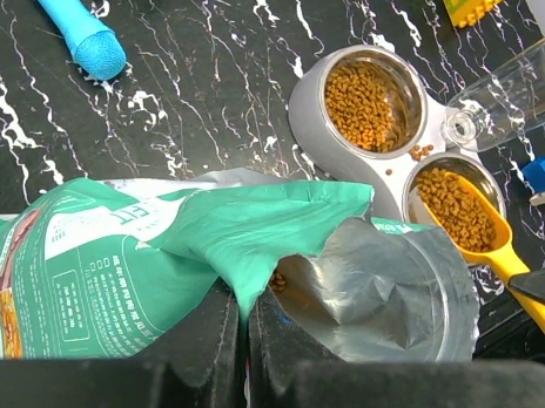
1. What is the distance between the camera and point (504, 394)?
3.2 cm.
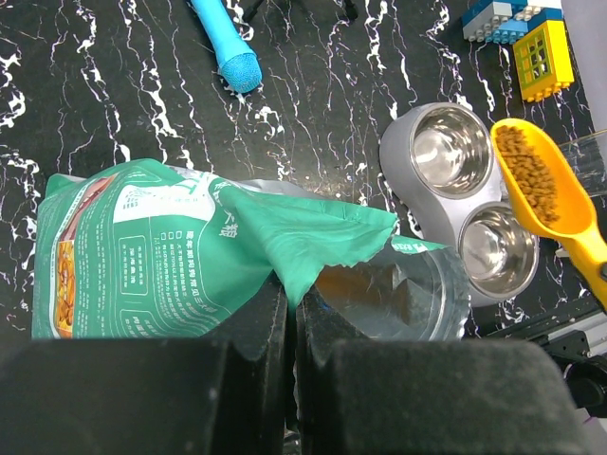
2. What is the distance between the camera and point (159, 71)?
46.2 cm.
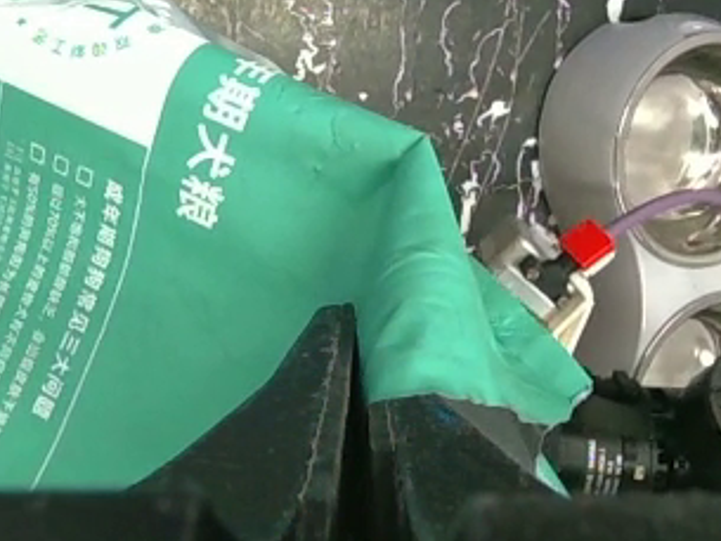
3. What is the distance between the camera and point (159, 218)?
17.6 cm.
